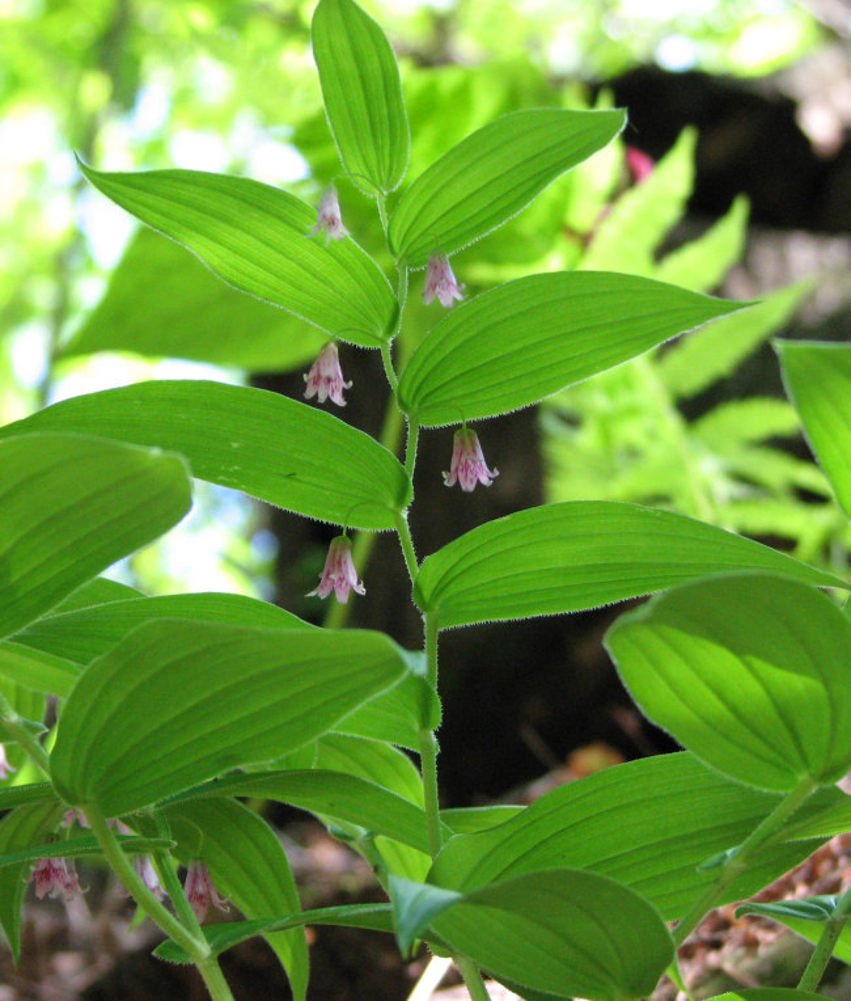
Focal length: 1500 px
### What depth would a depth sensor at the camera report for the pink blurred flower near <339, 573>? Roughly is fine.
Around 265 millimeters.

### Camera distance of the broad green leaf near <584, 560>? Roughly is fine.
Approximately 225 millimeters.

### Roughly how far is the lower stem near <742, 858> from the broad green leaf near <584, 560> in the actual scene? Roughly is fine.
About 49 millimeters apart.

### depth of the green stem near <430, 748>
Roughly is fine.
Its depth is about 234 millimeters.

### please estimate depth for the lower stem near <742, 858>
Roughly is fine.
I'd estimate 212 millimeters.

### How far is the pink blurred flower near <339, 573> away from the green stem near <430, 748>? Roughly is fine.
~44 millimeters

